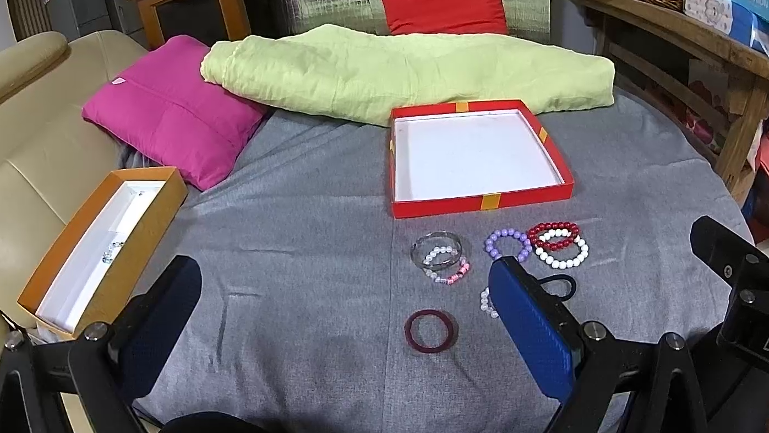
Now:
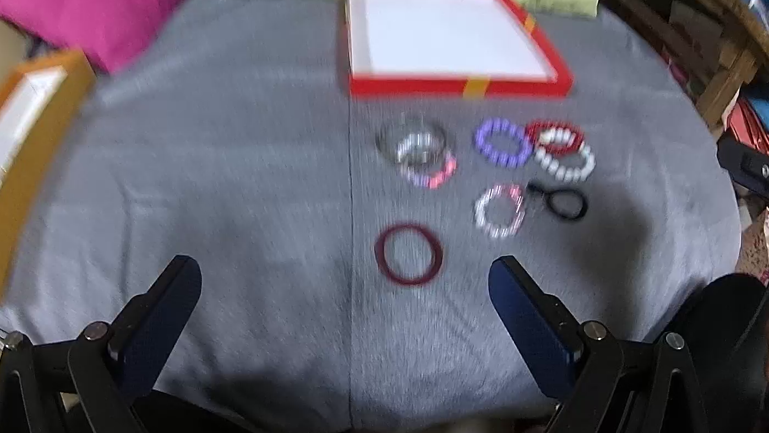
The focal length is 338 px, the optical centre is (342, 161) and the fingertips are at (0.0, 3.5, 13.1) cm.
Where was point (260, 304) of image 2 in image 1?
[322, 364]
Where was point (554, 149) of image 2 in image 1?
[551, 245]
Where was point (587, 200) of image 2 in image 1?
[577, 282]
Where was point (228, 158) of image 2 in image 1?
[303, 266]
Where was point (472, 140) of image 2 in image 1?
[483, 247]
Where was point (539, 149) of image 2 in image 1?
[538, 248]
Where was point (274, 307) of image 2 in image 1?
[331, 366]
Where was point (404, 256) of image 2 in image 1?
[426, 332]
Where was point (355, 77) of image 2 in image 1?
[397, 205]
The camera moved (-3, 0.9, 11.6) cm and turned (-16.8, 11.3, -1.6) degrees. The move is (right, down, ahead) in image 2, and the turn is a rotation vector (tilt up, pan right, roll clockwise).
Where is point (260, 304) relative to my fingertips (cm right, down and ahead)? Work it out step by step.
In image 1: (322, 364)
Lens distortion: too large to triangulate
Depth by eye ≈ 22.2 cm
Right of the camera ≈ -5.8 cm
Down from the camera ≈ 10.2 cm
From the fingertips = (right, down, depth) − fingertips = (-5.8, 10.2, 22.2) − (0.0, 3.5, 13.1) = (-5.8, 6.7, 9.1) cm
Between the fingers? no
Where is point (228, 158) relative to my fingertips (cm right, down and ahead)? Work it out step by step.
In image 1: (303, 266)
Lens distortion: small
Without the rotation = (303, 266) rotated by (16.8, -11.3, 1.6) degrees = (234, 164)
Disparity in x = 234 − 228 = 6 px, too small to triangulate
Depth by eye ≈ 29.5 cm
Right of the camera ≈ -10.3 cm
Down from the camera ≈ -0.3 cm
From the fingertips = (right, down, depth) − fingertips = (-10.3, -0.3, 29.5) − (0.0, 3.5, 13.1) = (-10.3, -3.8, 16.4) cm
Between the fingers? no
